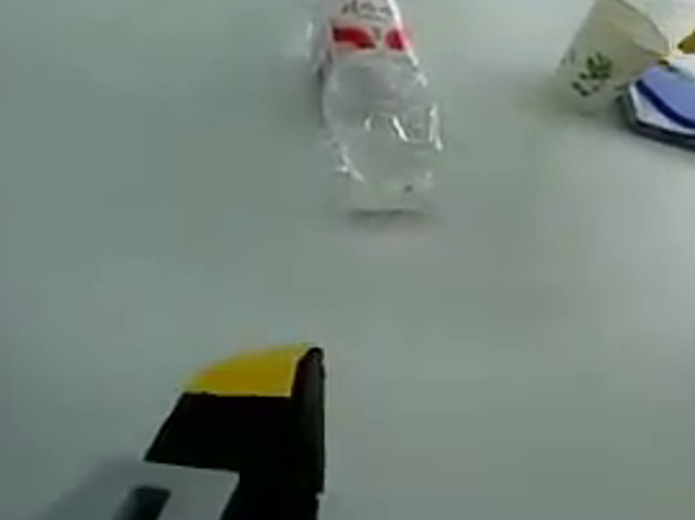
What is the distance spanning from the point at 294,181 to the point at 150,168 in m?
0.075

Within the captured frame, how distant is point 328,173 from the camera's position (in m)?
0.288

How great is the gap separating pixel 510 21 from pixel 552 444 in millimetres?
356

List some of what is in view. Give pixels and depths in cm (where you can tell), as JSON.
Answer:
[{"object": "round white table", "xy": [39, 93]}, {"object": "clear plastic bottle", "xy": [374, 88]}, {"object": "paper cup", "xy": [606, 50], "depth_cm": 34.7}]

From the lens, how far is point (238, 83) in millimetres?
296

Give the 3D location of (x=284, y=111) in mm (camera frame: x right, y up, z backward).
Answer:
(-37, 79, -297)

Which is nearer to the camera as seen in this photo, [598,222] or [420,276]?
[420,276]

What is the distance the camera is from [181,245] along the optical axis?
24.3 cm

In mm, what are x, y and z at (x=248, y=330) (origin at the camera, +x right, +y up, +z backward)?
(-44, -32, -235)

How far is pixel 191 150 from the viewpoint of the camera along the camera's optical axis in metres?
0.267

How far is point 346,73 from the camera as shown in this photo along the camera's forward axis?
0.273m

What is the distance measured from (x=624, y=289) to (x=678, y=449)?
0.358 feet

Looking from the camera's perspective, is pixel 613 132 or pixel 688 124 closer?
pixel 613 132

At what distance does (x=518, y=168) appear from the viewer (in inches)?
13.20

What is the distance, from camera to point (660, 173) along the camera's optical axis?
15.11 inches

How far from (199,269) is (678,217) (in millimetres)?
343

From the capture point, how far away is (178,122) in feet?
0.891

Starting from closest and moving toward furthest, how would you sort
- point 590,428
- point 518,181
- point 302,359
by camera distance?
point 302,359
point 590,428
point 518,181
